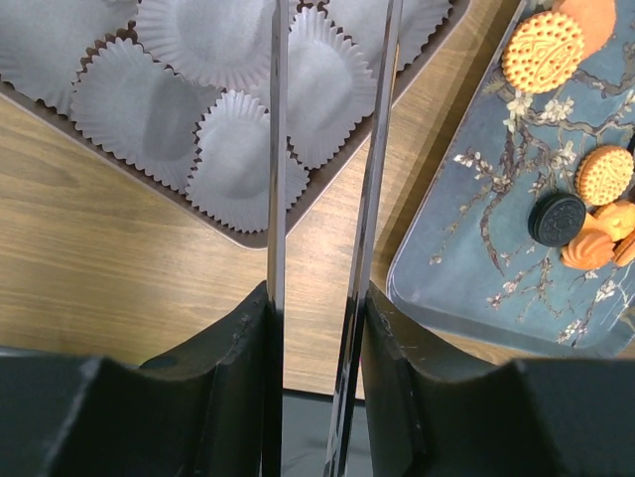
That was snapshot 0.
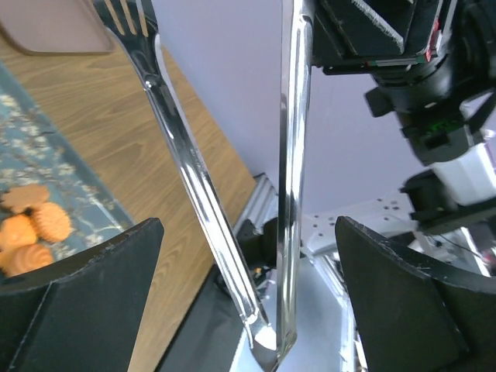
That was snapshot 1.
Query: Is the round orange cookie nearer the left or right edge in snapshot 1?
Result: left
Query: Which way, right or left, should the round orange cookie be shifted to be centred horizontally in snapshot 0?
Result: left
